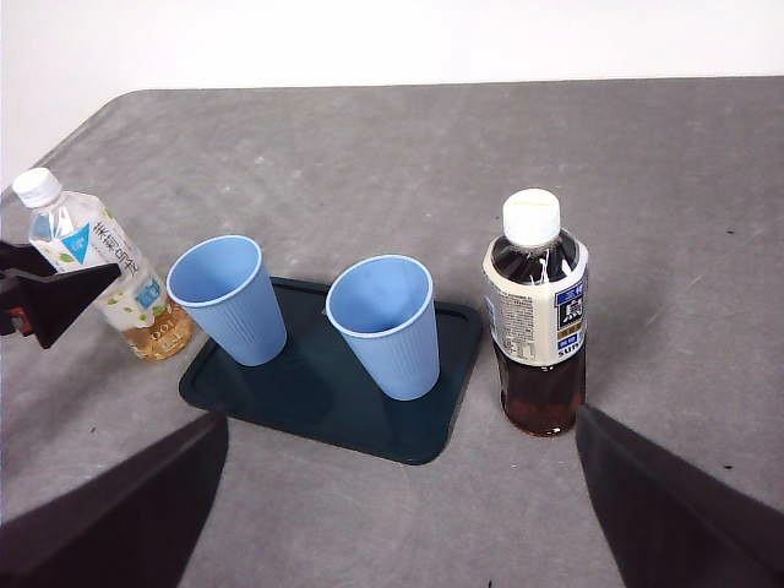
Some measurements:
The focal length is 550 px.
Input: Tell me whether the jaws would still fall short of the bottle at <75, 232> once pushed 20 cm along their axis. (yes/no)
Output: Yes
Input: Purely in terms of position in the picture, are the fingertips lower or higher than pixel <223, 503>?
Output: Higher
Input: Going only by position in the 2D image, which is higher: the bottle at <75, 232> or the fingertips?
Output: The bottle at <75, 232>
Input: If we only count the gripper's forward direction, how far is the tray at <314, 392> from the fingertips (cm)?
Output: 32.6
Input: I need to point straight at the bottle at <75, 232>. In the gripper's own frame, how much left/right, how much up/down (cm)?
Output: left 26.6, then down 4.6
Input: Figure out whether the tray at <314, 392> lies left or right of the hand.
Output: left
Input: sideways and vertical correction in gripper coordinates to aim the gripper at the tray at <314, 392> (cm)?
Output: left 7.9, then down 19.2
